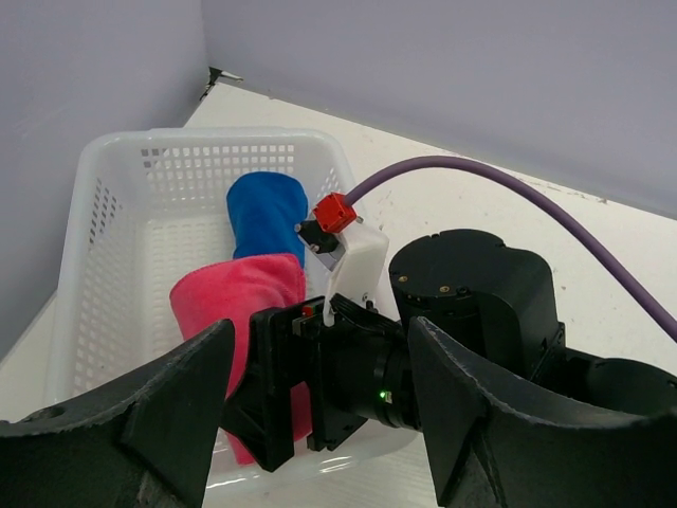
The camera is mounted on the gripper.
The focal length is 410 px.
**Relative to the TCP, is the pink towel seen at [231, 290] off to the right?**
No

**Along the approach axis only, how far from the fingertips to the pink towel seen at [231, 290]? Report lengths in m. Roughly is fine.**
0.13 metres

